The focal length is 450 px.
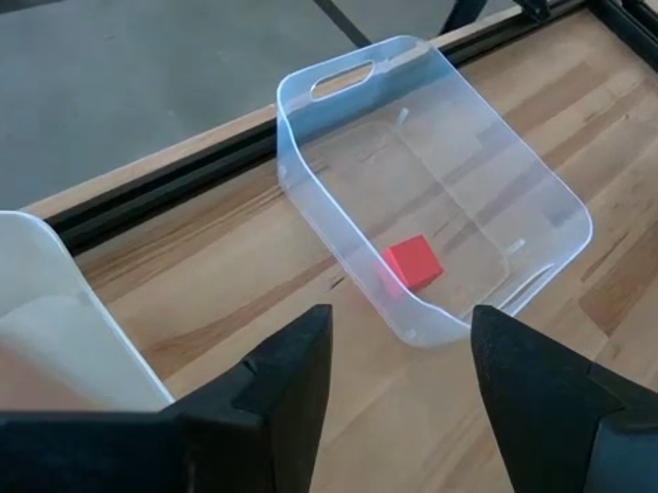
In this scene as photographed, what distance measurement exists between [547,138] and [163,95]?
52.41 inches

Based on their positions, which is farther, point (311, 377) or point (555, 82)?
point (555, 82)

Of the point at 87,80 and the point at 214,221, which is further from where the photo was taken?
the point at 87,80

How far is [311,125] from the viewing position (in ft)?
1.126

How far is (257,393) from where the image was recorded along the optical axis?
0.212 ft

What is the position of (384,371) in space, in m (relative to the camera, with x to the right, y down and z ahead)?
(0.037, 0.083, 0.292)

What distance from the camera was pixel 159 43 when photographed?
1565 millimetres

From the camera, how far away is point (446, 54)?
0.437 metres

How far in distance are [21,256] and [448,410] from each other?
260mm

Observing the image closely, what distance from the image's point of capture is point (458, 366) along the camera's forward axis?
304 millimetres

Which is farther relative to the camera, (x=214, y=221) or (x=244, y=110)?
(x=244, y=110)

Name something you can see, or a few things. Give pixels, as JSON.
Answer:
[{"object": "clear tub", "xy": [337, 137]}]

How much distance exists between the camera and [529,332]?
3.37 inches

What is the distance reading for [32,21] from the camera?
148.8 centimetres

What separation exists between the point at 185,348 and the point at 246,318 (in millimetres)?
40

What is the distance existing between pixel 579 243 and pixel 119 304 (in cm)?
29.2

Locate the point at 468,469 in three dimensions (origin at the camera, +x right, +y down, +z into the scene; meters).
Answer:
(0.089, 0.142, 0.273)

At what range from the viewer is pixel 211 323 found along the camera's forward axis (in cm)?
28.5
